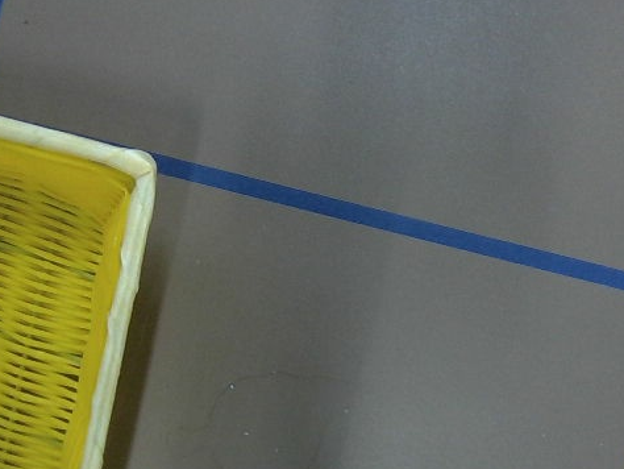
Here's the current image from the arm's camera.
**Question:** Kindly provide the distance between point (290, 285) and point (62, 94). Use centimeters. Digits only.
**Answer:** 16.3

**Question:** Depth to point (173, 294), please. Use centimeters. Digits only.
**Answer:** 33.3

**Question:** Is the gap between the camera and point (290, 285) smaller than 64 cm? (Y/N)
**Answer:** Y.

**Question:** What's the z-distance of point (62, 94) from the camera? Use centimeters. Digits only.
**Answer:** 34.3

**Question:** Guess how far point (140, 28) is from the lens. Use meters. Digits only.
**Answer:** 0.342

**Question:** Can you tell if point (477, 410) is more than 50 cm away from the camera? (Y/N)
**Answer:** N.

